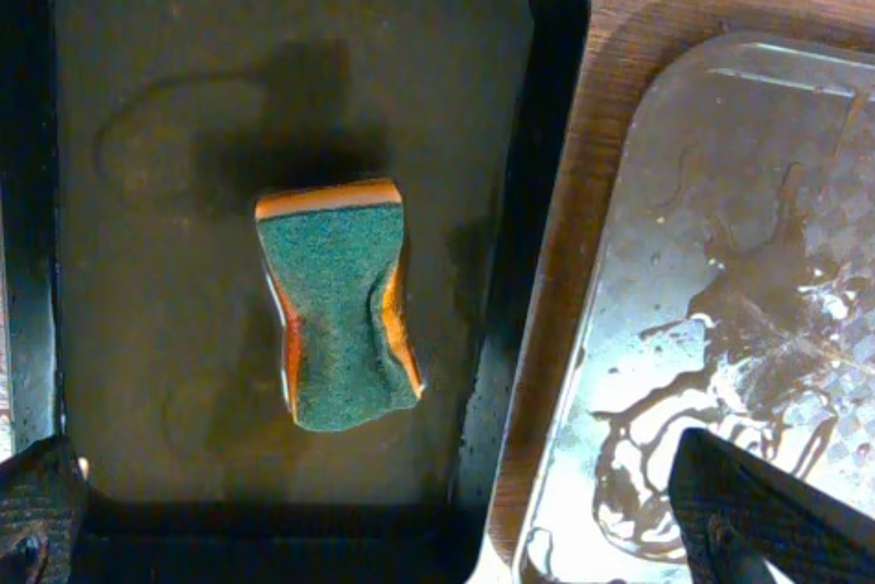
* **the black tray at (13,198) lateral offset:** Left: 12.5 cm.
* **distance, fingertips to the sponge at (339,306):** 13.4 cm.
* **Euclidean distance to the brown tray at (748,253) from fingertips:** 25.9 cm.
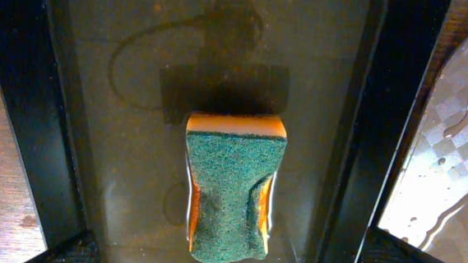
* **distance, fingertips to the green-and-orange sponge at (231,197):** 5.8 cm.
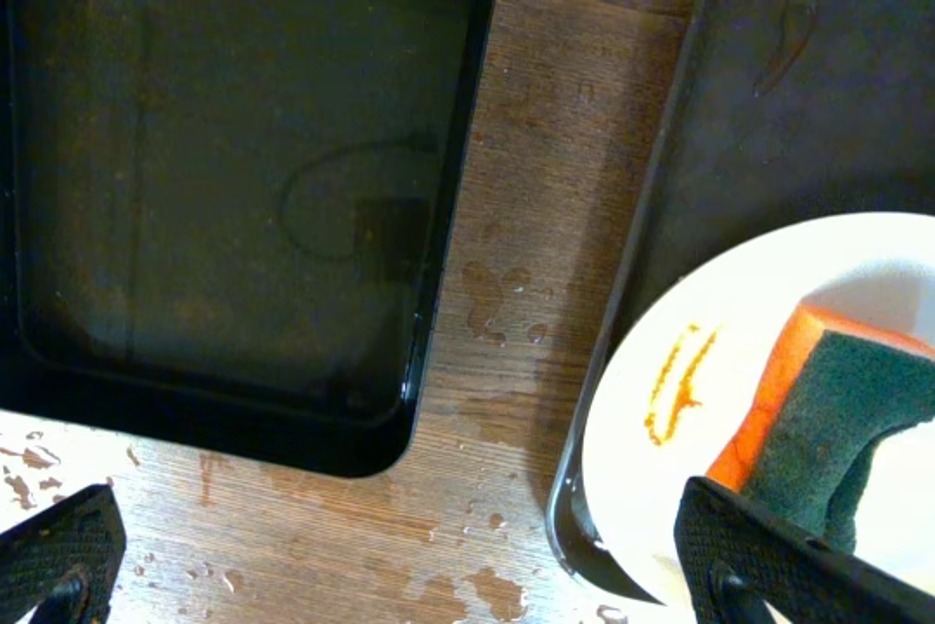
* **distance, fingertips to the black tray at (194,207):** 18.3 cm.
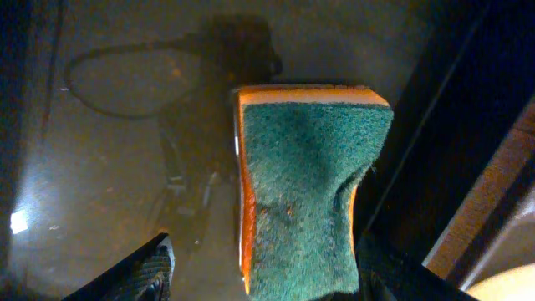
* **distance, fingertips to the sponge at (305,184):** 2.8 cm.
